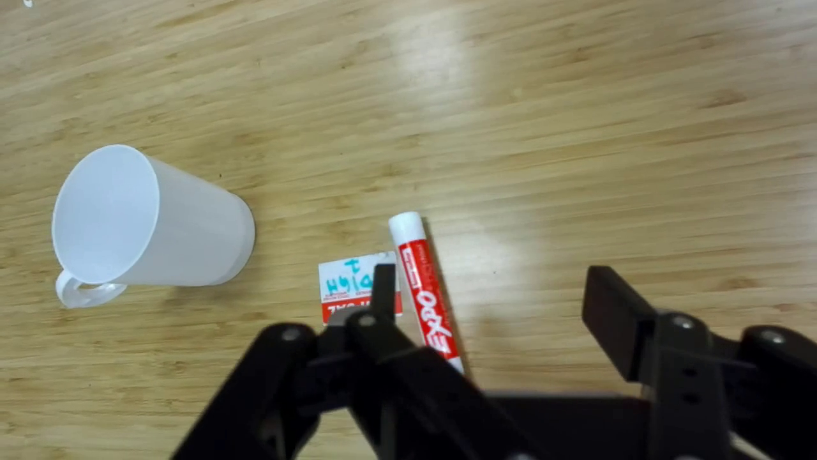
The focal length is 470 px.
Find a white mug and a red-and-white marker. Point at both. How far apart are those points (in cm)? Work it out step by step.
White mug: pixel (151, 227), depth: about 25.1 cm
Red-and-white marker: pixel (404, 224), depth: about 26.2 cm
Gap in the image plane: about 13.5 cm
Depth gap = 26.2 - 25.1 = 1.1 cm
Distance = sqrt(gap in the image plane^2 + depth gap^2) = sqrt(13.5^2 + 1.1^2) = 13.5 cm
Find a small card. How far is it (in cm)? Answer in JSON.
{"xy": [347, 273], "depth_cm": 28.3}
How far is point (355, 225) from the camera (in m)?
0.288
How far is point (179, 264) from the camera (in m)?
0.256
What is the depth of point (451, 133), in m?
0.278
